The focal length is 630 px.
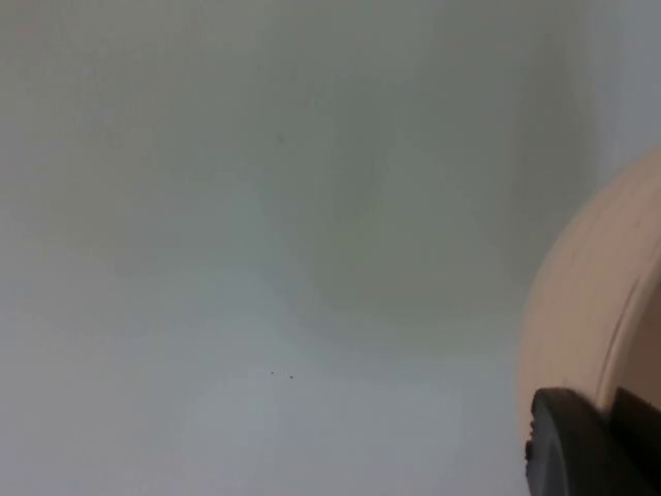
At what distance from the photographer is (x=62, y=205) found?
0.214 metres

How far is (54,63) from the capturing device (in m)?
0.208

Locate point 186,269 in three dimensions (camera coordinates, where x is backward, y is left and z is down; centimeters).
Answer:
(-22.9, 5.3, 0.4)

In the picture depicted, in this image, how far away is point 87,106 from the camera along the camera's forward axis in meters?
0.213

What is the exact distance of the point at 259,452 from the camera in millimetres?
245

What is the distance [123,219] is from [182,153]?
0.101 feet

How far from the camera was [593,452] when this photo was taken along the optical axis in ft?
0.306

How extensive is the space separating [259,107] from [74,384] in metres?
0.117

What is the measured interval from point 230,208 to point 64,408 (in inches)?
3.57

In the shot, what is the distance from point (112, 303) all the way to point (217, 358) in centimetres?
4.2

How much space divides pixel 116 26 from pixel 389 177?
0.362 ft

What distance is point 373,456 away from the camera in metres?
0.260

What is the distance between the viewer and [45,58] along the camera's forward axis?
0.681 ft

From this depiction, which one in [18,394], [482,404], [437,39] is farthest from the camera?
[482,404]

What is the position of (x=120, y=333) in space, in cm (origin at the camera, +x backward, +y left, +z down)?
(-22.5, 7.6, 2.6)

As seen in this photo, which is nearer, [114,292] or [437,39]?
[114,292]

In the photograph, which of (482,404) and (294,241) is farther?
(482,404)

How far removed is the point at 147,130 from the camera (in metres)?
0.219

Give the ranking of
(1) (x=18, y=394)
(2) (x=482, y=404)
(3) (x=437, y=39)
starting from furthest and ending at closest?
1. (2) (x=482, y=404)
2. (3) (x=437, y=39)
3. (1) (x=18, y=394)

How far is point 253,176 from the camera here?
23.2 centimetres

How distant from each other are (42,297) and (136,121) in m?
0.067

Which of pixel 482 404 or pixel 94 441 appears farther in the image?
pixel 482 404

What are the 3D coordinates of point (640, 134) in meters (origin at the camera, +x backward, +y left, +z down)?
(-0.280, -0.134, -0.054)
